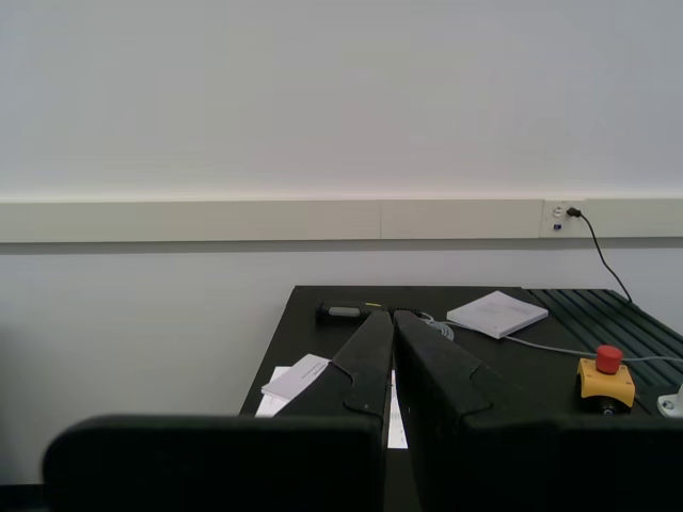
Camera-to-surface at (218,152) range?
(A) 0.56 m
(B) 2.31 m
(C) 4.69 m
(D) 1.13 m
(D) 1.13 m
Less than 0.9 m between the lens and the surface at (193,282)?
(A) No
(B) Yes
(A) No
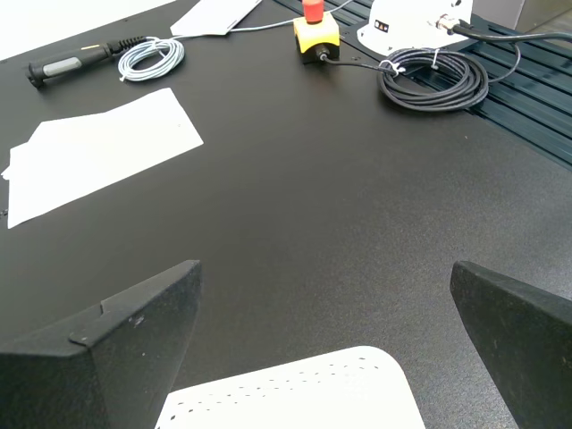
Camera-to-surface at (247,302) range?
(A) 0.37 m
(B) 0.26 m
(A) 0.37 m
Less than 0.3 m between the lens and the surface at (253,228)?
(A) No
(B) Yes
(A) No
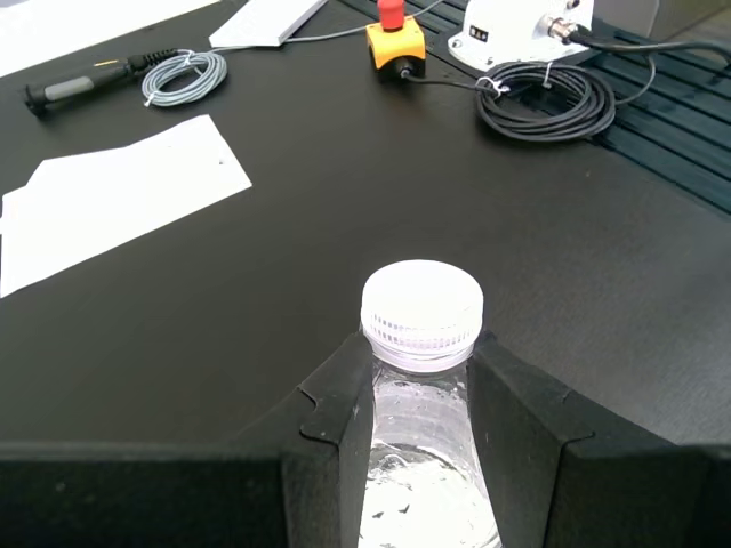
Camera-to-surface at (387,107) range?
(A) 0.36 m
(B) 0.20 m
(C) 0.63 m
(C) 0.63 m
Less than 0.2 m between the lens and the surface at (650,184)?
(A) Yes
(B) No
(B) No
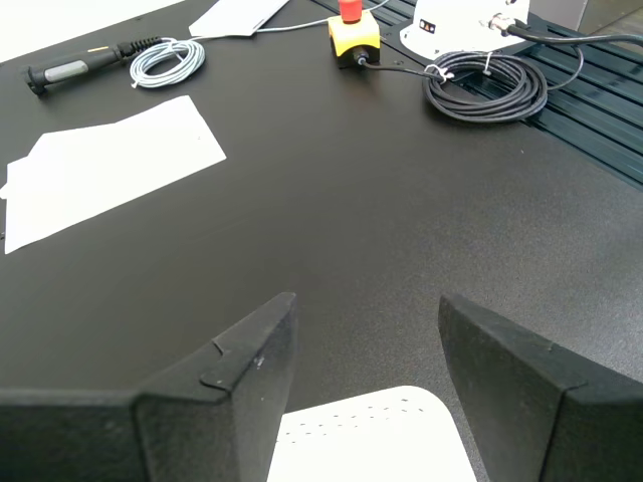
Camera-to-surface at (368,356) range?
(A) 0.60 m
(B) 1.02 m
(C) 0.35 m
(C) 0.35 m
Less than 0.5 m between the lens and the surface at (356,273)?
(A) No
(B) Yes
(B) Yes
